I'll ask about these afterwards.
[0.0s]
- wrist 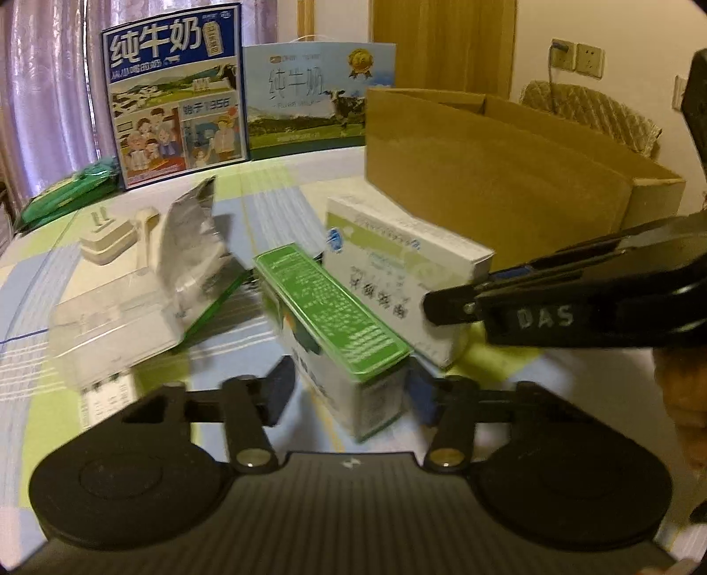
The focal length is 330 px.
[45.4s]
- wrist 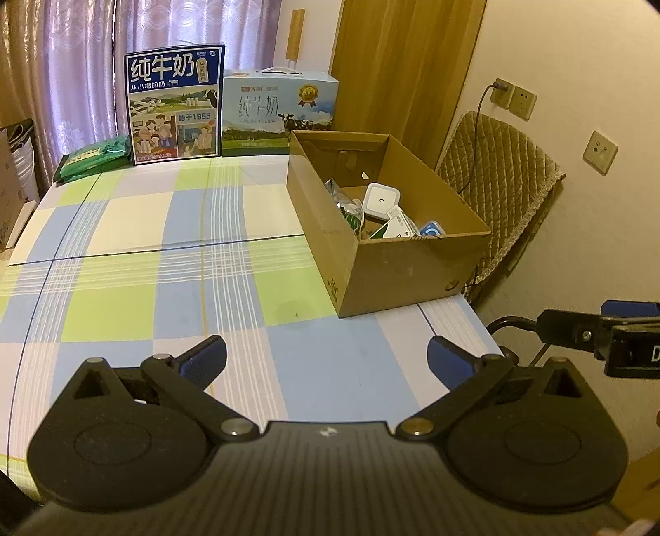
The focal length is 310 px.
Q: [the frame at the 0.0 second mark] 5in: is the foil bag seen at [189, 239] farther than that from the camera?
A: yes
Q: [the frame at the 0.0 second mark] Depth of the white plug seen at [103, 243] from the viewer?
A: 10.8in
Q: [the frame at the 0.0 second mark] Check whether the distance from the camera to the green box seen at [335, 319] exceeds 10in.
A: no
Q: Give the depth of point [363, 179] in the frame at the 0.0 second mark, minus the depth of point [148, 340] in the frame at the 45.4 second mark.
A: 4.5in
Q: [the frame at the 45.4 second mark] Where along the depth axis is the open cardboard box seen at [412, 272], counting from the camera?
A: 15.1in
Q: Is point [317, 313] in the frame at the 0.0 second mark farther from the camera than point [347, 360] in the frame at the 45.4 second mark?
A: no
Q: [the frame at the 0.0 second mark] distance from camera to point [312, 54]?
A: 17.4in
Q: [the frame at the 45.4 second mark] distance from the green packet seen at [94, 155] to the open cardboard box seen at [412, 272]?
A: 28.9in
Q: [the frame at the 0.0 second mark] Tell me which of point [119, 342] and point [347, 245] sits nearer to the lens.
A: point [119, 342]
